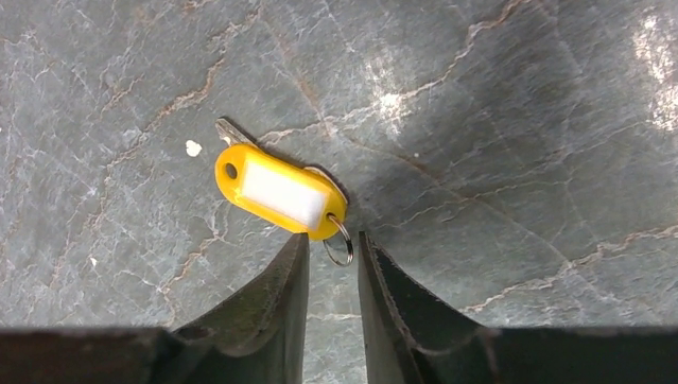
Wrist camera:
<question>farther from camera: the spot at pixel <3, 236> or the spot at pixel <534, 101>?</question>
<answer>The spot at pixel <3, 236>.</answer>
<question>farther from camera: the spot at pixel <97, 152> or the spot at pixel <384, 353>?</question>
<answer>The spot at pixel <97, 152>.</answer>
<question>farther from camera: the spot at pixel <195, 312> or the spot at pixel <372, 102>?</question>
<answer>The spot at pixel <195, 312>.</answer>
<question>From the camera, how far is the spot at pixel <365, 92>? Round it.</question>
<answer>Around 13 centimeters.</answer>
